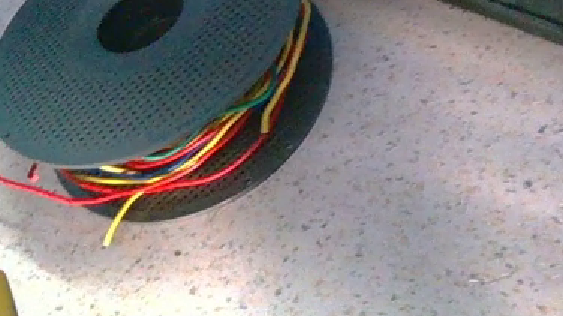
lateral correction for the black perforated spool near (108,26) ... left
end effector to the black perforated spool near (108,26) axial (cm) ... 26.3
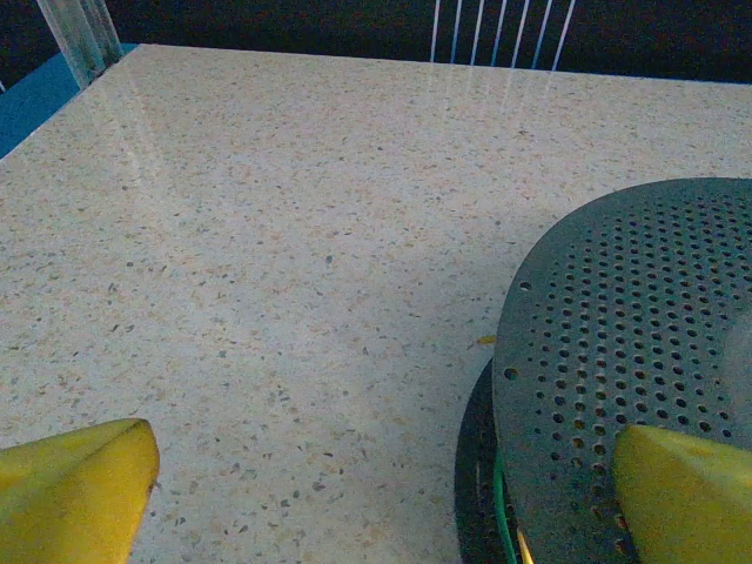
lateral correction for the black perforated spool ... right
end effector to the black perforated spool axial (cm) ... 4.3
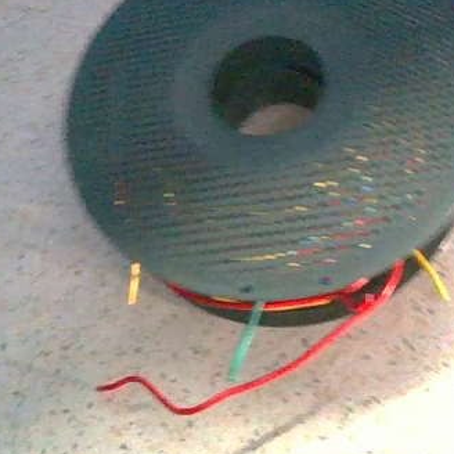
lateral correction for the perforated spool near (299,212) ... right
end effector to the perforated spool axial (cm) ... 11.6
